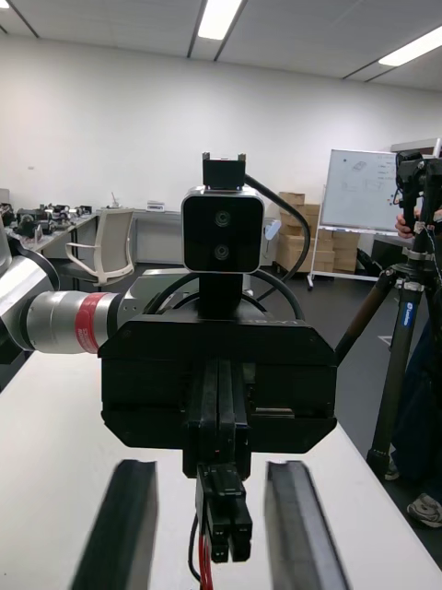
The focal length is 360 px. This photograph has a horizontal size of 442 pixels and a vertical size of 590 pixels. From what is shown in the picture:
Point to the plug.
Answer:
(226, 525)

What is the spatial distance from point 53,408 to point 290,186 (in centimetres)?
499.8

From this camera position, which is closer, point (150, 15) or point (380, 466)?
point (380, 466)

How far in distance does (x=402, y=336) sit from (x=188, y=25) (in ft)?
13.30

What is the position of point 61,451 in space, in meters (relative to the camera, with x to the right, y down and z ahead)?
(-0.271, 0.272, 0.629)

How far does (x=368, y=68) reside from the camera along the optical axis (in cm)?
452.1

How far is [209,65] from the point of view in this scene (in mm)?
4658

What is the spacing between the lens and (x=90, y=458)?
2.025 ft

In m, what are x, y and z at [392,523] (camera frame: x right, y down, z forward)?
(0.266, 0.341, 0.537)

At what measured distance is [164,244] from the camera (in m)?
5.23

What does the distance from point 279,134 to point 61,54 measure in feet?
9.64

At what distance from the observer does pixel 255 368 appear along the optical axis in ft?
0.58

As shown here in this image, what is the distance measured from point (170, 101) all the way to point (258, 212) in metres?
5.21

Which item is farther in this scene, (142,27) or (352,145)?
(352,145)

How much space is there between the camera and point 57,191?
4865mm

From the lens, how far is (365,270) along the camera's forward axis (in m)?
5.26

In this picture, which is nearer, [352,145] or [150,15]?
[150,15]

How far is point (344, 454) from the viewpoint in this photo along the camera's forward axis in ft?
2.24
